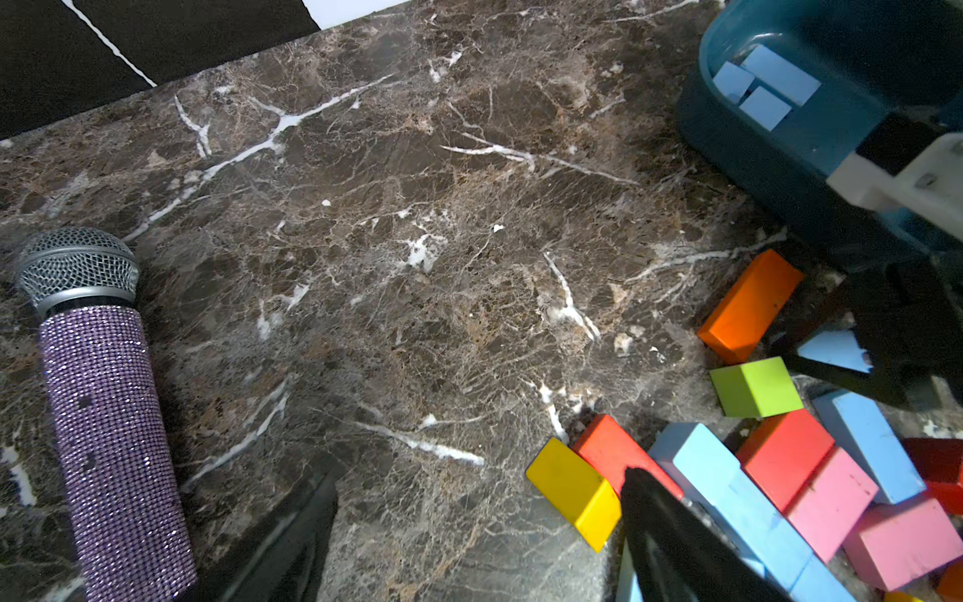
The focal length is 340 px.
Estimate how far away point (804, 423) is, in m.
0.21
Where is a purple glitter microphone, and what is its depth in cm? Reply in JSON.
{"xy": [78, 268], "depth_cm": 19.2}
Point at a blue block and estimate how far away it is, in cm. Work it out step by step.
Pixel: (690, 454)
Edges: (674, 480), (718, 439)
Span in the image = √((718 - 674)² + (480 - 439)²) = 60 px
True span ≈ 3.3 cm
Depth = focal length · true span / span in the image = 340 · 3.3 / 60 = 18.7 cm
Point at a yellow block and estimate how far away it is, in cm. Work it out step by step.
Pixel: (577, 490)
Edges: (558, 510), (598, 473)
Span in the image = √((598 - 558)² + (510 - 473)²) = 54 px
True span ≈ 2.9 cm
Depth = focal length · true span / span in the image = 340 · 2.9 / 54 = 18.3 cm
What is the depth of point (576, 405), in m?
0.23
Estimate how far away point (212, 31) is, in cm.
30.8
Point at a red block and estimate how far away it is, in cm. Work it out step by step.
Pixel: (607, 448)
Edges: (611, 485), (644, 451)
Span in the image = √((644 - 611)² + (485 - 451)²) = 47 px
True span ≈ 2.8 cm
Depth = focal length · true span / span in the image = 340 · 2.8 / 47 = 20.3 cm
